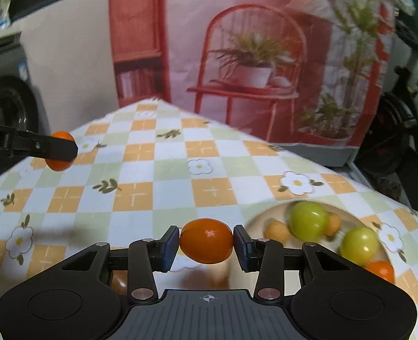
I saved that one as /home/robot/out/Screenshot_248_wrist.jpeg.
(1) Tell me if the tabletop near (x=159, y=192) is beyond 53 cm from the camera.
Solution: no
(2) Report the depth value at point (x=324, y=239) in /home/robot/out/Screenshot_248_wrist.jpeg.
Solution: approx. 22.5 cm
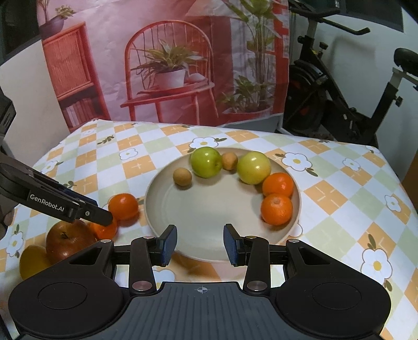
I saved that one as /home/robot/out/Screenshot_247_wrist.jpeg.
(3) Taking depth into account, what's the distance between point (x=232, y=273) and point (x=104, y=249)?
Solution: approx. 14.6 cm
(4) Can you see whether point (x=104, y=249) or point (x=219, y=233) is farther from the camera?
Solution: point (x=219, y=233)
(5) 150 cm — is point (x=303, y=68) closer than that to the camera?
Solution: yes
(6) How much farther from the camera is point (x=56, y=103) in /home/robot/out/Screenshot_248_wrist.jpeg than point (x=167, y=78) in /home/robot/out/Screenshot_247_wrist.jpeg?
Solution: 18.5 cm
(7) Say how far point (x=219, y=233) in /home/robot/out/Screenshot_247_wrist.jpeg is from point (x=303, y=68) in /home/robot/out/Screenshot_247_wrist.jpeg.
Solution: approx. 120.6 cm
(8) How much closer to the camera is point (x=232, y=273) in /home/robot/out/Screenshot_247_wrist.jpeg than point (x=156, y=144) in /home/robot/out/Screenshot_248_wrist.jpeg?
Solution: 20.2 cm
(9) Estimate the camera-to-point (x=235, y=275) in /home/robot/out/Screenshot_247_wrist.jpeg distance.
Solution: approx. 18.3 cm
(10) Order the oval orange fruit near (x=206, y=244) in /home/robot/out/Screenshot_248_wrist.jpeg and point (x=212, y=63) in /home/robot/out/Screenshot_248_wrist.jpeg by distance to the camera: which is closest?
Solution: the oval orange fruit near (x=206, y=244) in /home/robot/out/Screenshot_248_wrist.jpeg
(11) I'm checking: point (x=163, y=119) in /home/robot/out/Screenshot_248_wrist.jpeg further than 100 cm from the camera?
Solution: no
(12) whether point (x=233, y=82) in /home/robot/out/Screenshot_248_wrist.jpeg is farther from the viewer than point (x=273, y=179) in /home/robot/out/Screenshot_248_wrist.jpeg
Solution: yes
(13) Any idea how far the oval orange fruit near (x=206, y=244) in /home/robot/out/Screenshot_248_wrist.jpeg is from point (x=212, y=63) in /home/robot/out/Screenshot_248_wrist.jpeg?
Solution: approx. 73.5 cm
